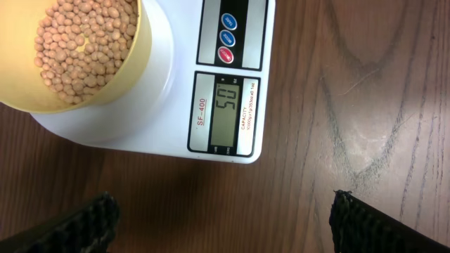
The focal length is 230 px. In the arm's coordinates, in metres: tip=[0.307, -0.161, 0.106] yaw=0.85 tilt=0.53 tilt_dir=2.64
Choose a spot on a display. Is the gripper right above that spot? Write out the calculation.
Display: pixel (227, 91)
Going straight down, the gripper lands at: (241, 171)
Error right in the picture ≈ -0.011 m
Error up in the picture ≈ 0.070 m
Picture right, in the arm's axes = (cos(yaw), sin(yaw)) = (cos(0.85), sin(0.85)) = (0.660, 0.751)
Picture up, in the arm's axes = (-sin(yaw), cos(yaw)) = (-0.751, 0.660)
Move = error right × picture right + error up × picture up = -0.011 × (0.660, 0.751) + 0.070 × (-0.751, 0.660) = (-0.060, 0.038) m
Target = tip + move = (0.307, -0.161) + (-0.060, 0.038) = (0.247, -0.123) m
Length of the move = √((-0.060)² + 0.038²) = 0.071 m
Lined up (within 0.02 m)? 0.071 ≥ 0.02, so no
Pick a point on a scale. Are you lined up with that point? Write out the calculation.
Scale: pixel (188, 115)
Going straight down, the gripper lands at: (241, 171)
Error right in the picture ≈ -0.044 m
Error up in the picture ≈ 0.048 m
Picture right, in the arm's axes = (cos(yaw), sin(yaw)) = (cos(0.85), sin(0.85)) = (0.660, 0.751)
Picture up, in the arm's axes = (-sin(yaw), cos(yaw)) = (-0.751, 0.660)
Move = error right × picture right + error up × picture up = -0.044 × (0.660, 0.751) + 0.048 × (-0.751, 0.660) = (-0.065, -0.001) m
Target = tip + move = (0.307, -0.161) + (-0.065, -0.001) = (0.242, -0.162) m
Length of the move = √((-0.065)² + (-0.001)²) = 0.065 m
Lined up (within 0.02 m)? 0.065 ≥ 0.02, so no
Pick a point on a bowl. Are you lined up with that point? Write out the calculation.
Bowl: pixel (25, 94)
Going straight down, the gripper lands at: (241, 171)
Error right in the picture ≈ -0.146 m
Error up in the picture ≈ 0.058 m
Picture right, in the arm's axes = (cos(yaw), sin(yaw)) = (cos(0.85), sin(0.85)) = (0.660, 0.751)
Picture up, in the arm's axes = (-sin(yaw), cos(yaw)) = (-0.751, 0.660)
Move = error right × picture right + error up × picture up = -0.146 × (0.660, 0.751) + 0.058 × (-0.751, 0.660) = (-0.140, -0.071) m
Target = tip + move = (0.307, -0.161) + (-0.140, -0.071) = (0.167, -0.232) m
Length of the move = √((-0.140)² + (-0.071)²) = 0.157 m
Lined up (within 0.02 m)? 0.157 ≥ 0.02, so no
